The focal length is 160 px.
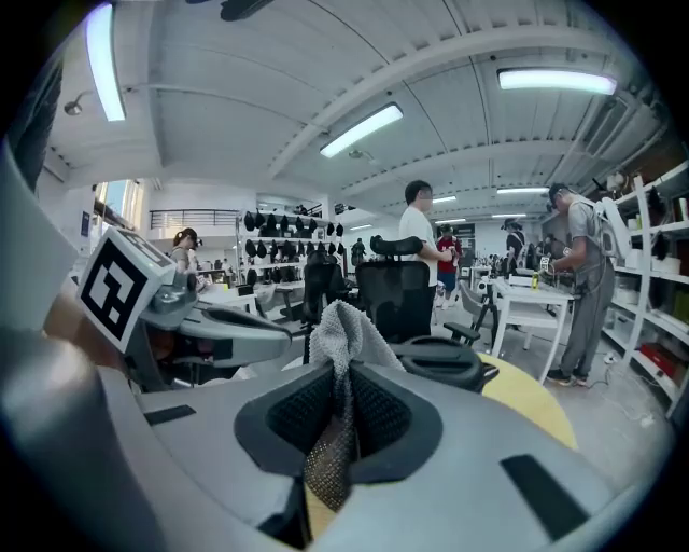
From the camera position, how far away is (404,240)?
1.038 m

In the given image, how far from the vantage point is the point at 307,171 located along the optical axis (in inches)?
116.99

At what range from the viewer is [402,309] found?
1.033m

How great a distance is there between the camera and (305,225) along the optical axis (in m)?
2.931

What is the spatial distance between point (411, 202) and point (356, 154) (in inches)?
52.87

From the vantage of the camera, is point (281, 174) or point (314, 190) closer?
point (281, 174)

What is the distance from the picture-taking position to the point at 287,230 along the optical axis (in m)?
2.769

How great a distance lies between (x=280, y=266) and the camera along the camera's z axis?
2608 millimetres

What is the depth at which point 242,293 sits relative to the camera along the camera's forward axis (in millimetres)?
1356

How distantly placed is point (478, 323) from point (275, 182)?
12.936 ft

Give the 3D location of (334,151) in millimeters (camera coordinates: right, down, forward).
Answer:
(-131, -1768, 1907)

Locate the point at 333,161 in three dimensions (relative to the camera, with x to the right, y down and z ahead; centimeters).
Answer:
(-20.0, -223.7, 268.0)

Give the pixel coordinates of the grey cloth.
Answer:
(346,318)

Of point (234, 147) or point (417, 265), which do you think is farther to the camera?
point (234, 147)

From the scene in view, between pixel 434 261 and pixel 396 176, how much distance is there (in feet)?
9.105

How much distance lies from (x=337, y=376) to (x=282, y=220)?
283.6 cm

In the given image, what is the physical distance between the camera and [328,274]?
1972 millimetres

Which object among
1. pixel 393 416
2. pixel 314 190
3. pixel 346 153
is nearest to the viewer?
pixel 393 416
